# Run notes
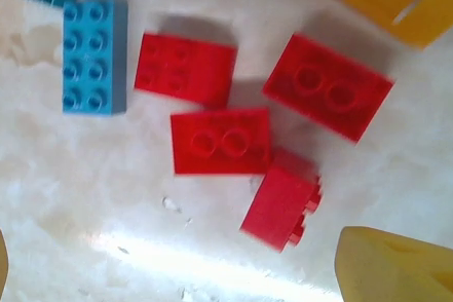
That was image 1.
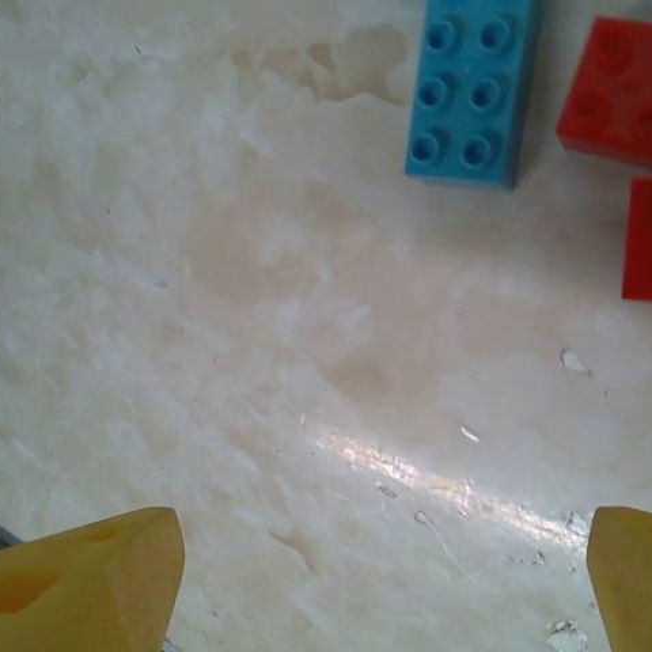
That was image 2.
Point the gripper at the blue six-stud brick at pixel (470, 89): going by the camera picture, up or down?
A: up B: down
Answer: A
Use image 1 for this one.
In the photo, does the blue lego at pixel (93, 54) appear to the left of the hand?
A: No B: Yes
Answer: B
